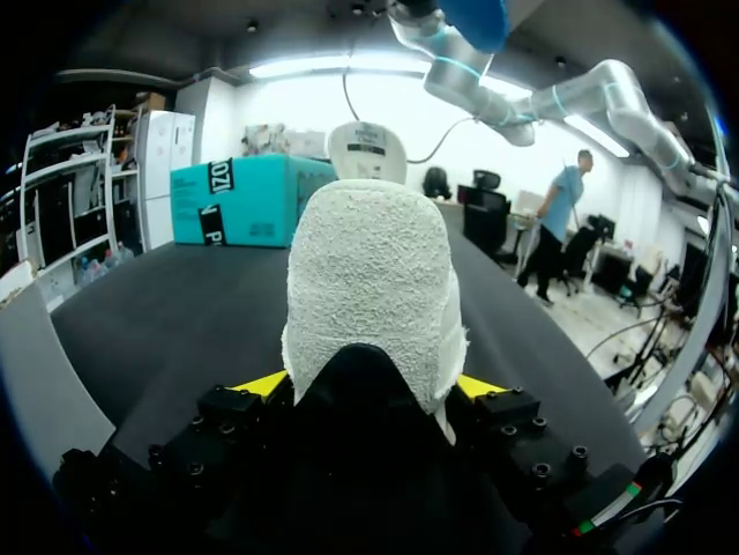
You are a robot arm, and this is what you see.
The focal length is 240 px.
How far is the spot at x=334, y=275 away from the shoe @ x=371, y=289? 1.4 cm
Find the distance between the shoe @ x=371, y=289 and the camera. 8.2 cm
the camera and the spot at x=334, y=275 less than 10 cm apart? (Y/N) Y
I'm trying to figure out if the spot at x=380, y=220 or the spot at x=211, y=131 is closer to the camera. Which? The spot at x=380, y=220
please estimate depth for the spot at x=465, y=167 278.8 cm
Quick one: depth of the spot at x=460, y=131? 259.2 cm
